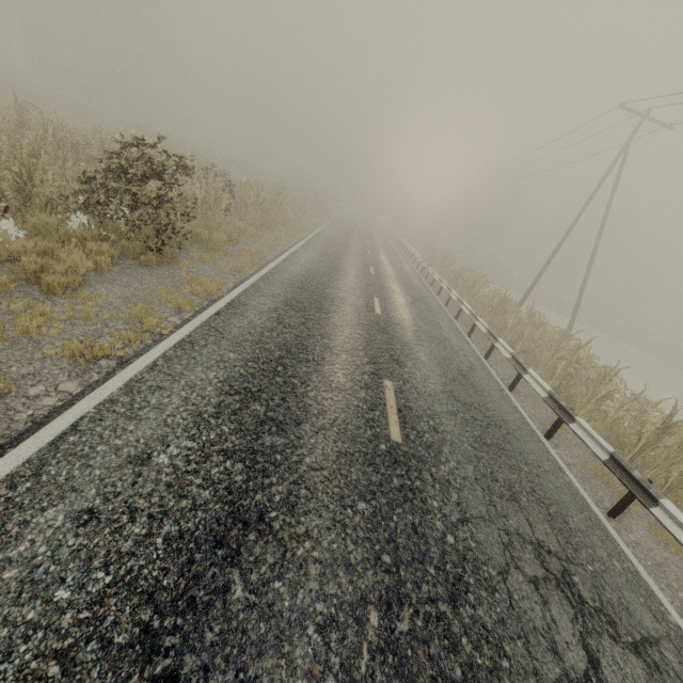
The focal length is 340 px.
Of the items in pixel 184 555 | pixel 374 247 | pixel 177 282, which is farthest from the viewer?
pixel 374 247

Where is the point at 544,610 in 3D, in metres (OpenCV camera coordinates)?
(2.00, 2.65, 3.36)

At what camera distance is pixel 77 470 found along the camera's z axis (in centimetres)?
294

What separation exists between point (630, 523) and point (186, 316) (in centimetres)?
862

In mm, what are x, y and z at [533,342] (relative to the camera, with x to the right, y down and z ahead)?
(7901, 22, 14086)

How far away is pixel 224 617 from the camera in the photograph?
2357 millimetres

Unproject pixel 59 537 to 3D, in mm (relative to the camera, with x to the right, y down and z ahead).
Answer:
(-2028, 1407, 2453)

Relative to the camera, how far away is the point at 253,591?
2557 mm

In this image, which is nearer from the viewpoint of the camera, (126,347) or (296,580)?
(296,580)

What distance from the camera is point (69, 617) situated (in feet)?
6.89

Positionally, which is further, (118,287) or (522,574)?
(118,287)

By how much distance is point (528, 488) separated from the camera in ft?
17.1

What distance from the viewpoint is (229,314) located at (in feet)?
22.0

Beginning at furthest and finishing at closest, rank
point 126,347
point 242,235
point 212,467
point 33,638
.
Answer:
point 242,235
point 126,347
point 212,467
point 33,638

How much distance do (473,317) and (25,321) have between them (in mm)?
12247

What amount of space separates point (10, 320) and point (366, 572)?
17.6 ft

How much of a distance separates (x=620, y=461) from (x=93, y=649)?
23.0ft

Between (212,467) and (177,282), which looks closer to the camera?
(212,467)

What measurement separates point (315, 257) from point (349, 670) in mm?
13345

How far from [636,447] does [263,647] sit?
811cm

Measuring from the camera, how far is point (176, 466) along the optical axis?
3281mm
